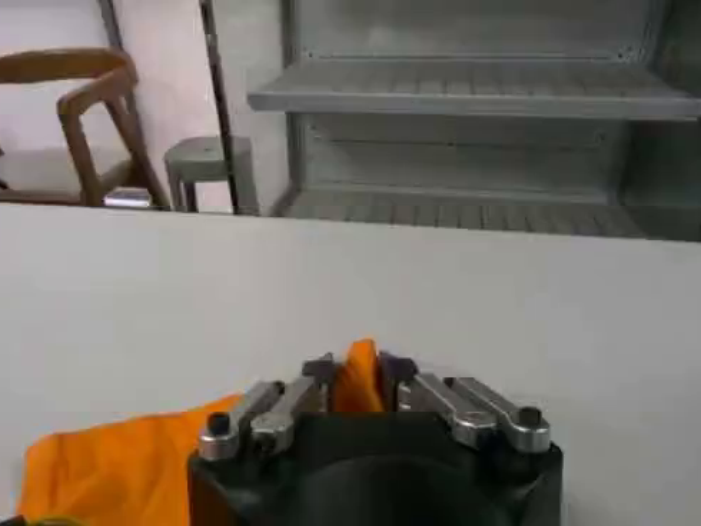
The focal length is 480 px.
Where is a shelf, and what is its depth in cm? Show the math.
Location: (485, 92)
Edge pixels: (267, 83), (683, 92)
Size in pixels = √((683 − 267)² + (92 − 83)²) = 416 px
True size ≈ 86.7 cm
Distance = focal length × true size / size in pixels = 480 × 86.7 / 416 = 100.0 cm
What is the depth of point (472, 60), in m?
1.199
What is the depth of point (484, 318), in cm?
25.6
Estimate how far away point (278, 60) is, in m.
1.219
